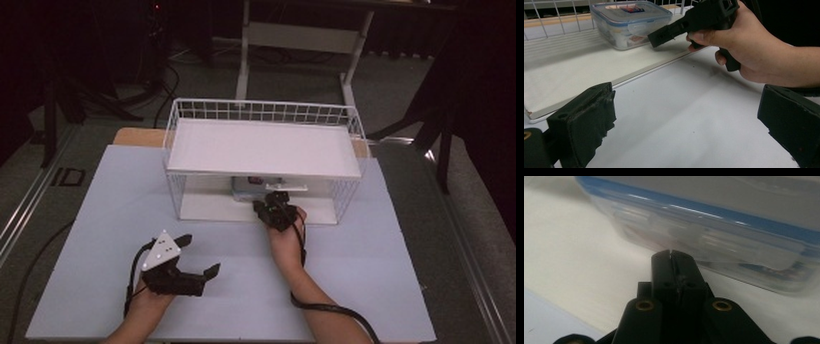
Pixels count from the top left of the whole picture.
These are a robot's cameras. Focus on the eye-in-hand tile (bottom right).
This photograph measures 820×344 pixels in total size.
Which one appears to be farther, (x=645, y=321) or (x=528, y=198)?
(x=528, y=198)

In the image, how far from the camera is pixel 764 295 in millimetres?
114

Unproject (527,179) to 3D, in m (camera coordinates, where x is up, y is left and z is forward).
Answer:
(0.076, 0.136, 0.197)

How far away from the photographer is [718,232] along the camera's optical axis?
0.240 ft

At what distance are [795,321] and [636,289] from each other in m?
0.078

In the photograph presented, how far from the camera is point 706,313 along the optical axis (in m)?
0.069

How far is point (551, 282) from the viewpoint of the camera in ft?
0.441

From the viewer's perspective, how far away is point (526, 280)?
13.7 centimetres

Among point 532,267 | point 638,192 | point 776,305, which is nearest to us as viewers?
point 638,192

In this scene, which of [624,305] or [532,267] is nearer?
[624,305]

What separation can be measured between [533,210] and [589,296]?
0.332 feet

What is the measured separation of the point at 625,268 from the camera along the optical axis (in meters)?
0.132

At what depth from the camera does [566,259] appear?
142 mm

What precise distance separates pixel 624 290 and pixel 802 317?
87 mm

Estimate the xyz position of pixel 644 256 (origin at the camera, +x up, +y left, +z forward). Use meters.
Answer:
(0.002, 0.017, 0.135)

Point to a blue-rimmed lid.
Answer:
(739,198)

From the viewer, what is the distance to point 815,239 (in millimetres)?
78

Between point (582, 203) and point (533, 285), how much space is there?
71 mm
